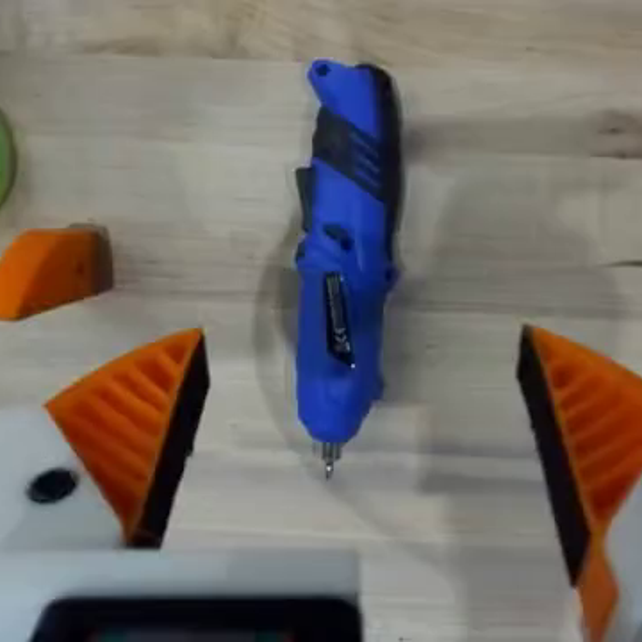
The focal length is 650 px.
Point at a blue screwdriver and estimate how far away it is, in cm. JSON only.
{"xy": [350, 181], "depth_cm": 33.3}
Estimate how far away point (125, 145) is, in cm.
37.0
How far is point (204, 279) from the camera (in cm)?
38.1
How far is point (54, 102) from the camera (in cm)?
36.8
